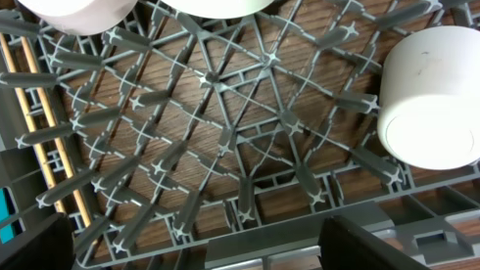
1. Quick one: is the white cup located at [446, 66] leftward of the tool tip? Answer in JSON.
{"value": false}
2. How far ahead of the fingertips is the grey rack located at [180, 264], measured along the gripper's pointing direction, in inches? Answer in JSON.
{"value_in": 5.7}
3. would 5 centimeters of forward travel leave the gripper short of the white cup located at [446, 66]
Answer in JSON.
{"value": true}
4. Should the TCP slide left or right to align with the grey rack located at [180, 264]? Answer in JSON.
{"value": "left"}
